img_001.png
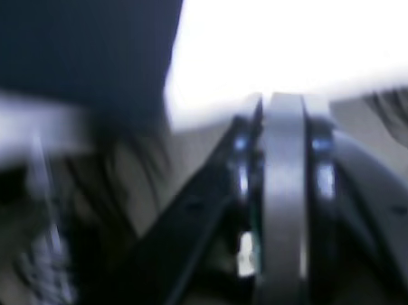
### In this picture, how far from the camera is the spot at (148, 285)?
approximately 7.0 cm

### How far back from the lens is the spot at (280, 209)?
approximately 9.0 cm

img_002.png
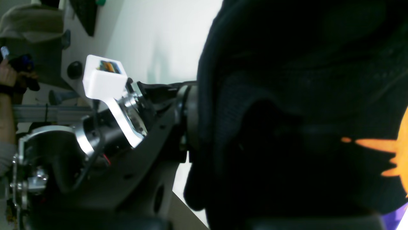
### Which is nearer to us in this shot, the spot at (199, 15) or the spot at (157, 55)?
the spot at (199, 15)

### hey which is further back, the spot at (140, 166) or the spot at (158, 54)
the spot at (158, 54)

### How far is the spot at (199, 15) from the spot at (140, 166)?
approximately 26.6 cm

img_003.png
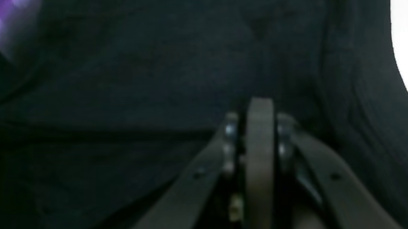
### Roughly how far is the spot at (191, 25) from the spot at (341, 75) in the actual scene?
approximately 8.5 cm

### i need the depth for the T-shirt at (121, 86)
approximately 19.3 cm

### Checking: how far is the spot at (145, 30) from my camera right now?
approximately 19.8 cm

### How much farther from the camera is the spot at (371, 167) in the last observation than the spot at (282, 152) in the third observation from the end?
4.4 cm

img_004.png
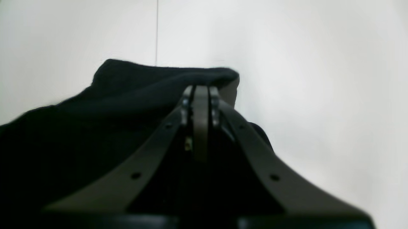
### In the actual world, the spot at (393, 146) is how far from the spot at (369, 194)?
approximately 4.8 cm

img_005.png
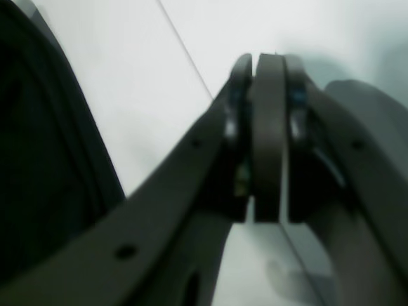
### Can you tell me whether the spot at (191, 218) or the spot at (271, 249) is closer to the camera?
the spot at (191, 218)

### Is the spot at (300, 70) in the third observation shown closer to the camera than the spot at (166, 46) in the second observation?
yes

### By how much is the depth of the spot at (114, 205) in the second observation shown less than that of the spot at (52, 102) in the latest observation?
17.6 cm

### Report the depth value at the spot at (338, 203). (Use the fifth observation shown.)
approximately 7.7 cm

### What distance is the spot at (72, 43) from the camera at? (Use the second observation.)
approximately 73.9 cm

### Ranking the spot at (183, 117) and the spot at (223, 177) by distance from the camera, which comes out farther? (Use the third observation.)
the spot at (183, 117)

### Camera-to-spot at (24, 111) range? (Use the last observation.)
approximately 23.7 cm

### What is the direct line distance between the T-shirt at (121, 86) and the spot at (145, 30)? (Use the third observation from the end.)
approximately 3.3 cm

